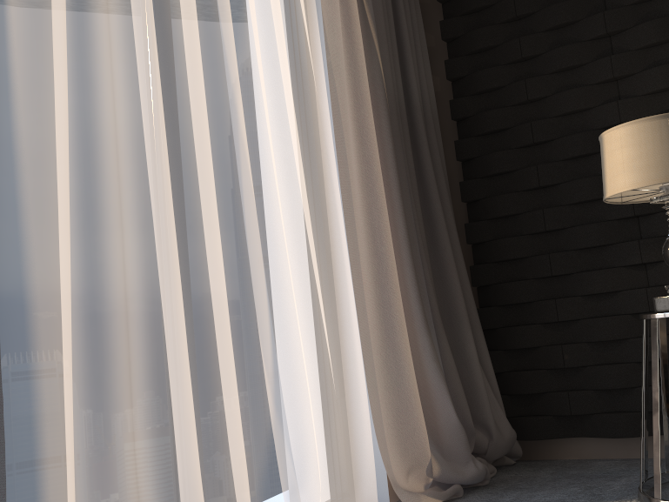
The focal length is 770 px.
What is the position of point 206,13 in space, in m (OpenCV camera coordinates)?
(-0.36, -0.68, 2.23)

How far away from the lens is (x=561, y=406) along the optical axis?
3224 mm

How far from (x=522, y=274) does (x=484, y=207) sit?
0.36 meters

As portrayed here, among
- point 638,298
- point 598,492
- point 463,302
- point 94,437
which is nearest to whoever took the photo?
point 94,437

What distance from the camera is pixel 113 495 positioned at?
5.62 feet

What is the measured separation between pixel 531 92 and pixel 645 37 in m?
0.54

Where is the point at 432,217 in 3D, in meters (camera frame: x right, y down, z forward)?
(0.43, -0.14, 3.31)

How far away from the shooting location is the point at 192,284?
2012 mm

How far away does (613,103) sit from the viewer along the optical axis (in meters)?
3.09

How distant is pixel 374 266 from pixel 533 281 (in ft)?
2.85

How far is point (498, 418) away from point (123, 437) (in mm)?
1899

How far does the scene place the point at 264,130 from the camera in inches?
93.3

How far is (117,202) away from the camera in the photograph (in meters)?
1.79

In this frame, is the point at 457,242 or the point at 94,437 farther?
the point at 457,242

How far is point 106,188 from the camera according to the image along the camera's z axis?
177cm

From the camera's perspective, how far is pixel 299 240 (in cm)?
250

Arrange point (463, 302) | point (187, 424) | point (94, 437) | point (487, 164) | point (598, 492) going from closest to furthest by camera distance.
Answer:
point (94, 437) → point (187, 424) → point (598, 492) → point (463, 302) → point (487, 164)

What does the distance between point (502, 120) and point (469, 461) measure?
59.4 inches

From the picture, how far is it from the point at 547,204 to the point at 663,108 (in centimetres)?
64

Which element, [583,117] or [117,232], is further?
[583,117]

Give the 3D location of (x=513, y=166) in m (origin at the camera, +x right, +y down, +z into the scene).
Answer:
(0.81, -0.38, 3.39)

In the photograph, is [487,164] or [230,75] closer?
[230,75]

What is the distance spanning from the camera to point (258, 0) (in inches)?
98.9
